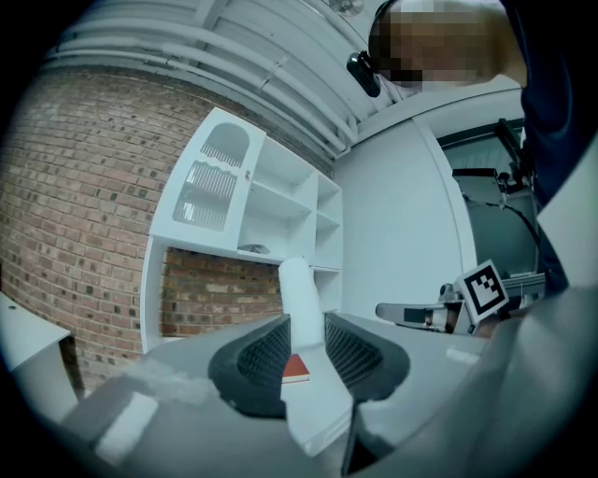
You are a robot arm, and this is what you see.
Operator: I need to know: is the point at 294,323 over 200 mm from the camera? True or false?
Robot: False
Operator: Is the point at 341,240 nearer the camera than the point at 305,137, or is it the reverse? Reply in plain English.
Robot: The nearer to the camera, of the point at 341,240 and the point at 305,137, is the point at 341,240.
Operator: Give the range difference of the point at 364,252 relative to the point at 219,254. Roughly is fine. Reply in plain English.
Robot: Taking the point at 219,254 as the reference, the point at 364,252 is farther away by 563 mm.
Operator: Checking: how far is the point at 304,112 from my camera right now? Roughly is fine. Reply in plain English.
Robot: From the viewpoint of this photo, the point at 304,112 is 924 mm away.
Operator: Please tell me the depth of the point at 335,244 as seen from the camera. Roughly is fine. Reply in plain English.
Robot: From the viewpoint of this photo, the point at 335,244 is 969 mm away.
